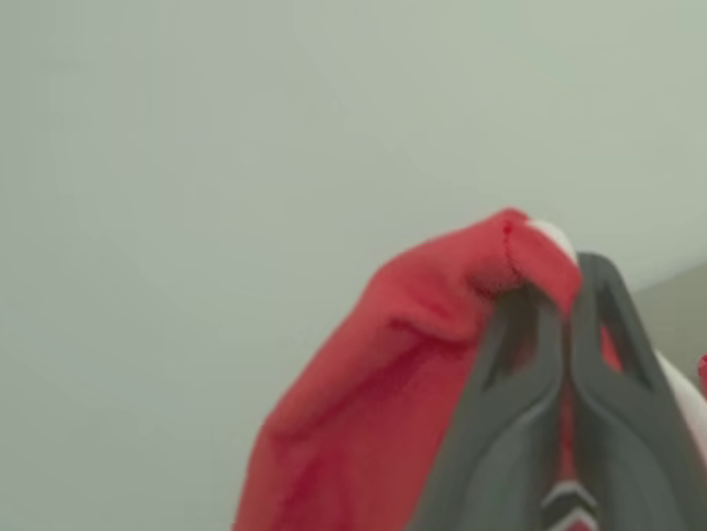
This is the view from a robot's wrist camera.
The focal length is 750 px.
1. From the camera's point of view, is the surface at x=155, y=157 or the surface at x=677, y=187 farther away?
The surface at x=677, y=187.
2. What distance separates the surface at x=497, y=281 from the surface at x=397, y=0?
~48.7cm.
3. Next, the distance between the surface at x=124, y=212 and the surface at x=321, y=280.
~15.0cm.
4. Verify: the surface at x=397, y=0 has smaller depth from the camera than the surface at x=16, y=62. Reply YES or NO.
NO.
